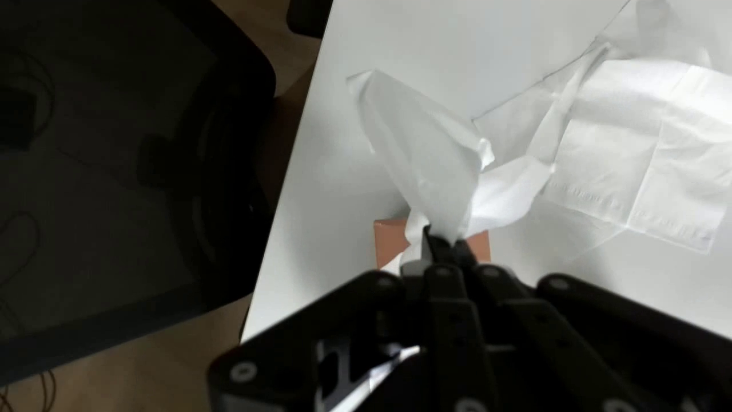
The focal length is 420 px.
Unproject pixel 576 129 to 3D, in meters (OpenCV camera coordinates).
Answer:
(0.267, -0.101, 0.540)

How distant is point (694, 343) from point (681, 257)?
1.708ft

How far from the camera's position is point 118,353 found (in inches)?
54.33

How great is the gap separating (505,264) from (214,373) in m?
0.498

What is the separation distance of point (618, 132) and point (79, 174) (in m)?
0.661

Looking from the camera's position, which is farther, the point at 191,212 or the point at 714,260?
the point at 191,212

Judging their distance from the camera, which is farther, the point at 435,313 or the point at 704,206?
the point at 704,206

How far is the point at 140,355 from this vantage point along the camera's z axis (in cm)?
137.3

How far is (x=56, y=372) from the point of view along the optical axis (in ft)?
4.595

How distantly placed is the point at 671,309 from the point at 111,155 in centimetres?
71.7

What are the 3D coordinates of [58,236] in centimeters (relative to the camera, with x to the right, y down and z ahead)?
(-35.2, 3.2, 47.6)

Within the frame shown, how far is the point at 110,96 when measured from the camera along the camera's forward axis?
51.8 cm

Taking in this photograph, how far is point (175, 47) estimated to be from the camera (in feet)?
1.920

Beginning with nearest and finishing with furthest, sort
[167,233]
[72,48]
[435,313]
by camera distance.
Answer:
1. [435,313]
2. [72,48]
3. [167,233]

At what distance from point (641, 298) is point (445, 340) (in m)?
0.537

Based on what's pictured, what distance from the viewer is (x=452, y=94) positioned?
567 millimetres

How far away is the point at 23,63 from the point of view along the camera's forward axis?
1.409 feet

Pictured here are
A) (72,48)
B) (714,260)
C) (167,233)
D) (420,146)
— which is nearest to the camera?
(420,146)

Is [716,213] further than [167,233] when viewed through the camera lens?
No

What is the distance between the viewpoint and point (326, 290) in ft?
1.855

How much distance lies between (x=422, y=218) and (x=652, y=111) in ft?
1.673

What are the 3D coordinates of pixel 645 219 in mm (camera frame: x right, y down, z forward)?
(344, 14, 522)

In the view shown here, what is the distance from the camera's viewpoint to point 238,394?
0.262ft
